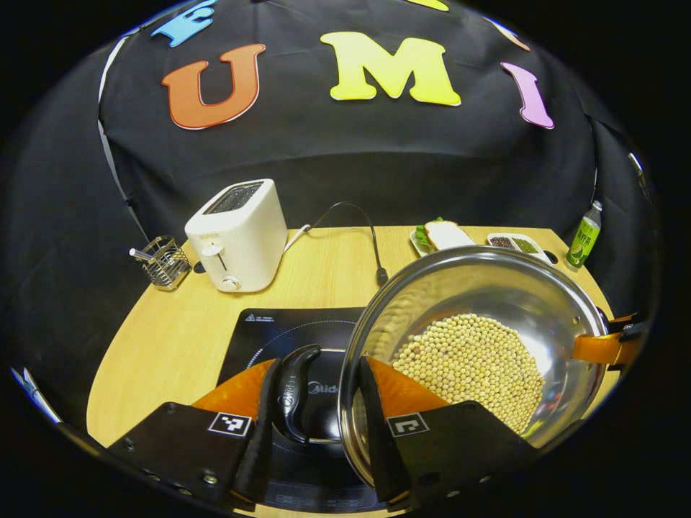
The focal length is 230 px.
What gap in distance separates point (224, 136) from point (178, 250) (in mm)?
328

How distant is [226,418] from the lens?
58 mm

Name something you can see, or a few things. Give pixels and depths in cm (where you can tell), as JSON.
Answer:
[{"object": "white toaster", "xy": [238, 233], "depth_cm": 28.8}, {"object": "steel pot", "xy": [481, 288], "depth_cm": 20.9}, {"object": "black induction cooktop", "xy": [272, 331], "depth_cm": 25.5}, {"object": "wire rack", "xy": [161, 260]}, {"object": "black cable", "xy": [382, 276]}]

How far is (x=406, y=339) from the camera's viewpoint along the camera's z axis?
0.191 metres

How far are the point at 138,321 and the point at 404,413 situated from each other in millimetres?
470

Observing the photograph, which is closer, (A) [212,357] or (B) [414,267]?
(B) [414,267]

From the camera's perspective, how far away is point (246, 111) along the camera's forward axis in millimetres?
392

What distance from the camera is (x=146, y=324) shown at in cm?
28.4

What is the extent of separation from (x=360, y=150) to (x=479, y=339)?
0.490 meters

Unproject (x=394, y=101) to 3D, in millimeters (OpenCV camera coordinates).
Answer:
(122, -414, 403)

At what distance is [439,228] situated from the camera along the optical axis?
0.441 metres

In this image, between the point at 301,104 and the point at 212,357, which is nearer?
the point at 212,357

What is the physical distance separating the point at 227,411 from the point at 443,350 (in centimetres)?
18.3

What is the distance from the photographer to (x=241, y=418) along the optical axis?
6.1 centimetres

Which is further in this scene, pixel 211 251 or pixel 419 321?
pixel 211 251

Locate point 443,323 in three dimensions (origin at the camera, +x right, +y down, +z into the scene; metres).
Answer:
(0.097, 0.071, 0.204)

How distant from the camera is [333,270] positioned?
0.417 meters

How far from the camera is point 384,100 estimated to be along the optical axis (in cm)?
40.3
